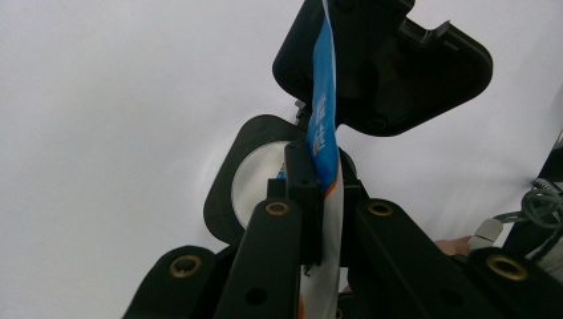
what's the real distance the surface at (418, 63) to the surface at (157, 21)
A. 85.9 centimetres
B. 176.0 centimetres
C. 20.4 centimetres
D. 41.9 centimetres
C
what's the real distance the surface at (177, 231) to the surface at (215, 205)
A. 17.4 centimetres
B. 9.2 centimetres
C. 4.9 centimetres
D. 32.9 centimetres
B
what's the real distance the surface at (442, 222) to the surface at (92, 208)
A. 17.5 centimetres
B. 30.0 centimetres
B
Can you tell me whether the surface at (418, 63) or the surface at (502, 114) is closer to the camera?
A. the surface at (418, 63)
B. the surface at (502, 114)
A
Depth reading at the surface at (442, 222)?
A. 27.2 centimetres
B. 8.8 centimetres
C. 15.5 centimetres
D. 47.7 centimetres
A
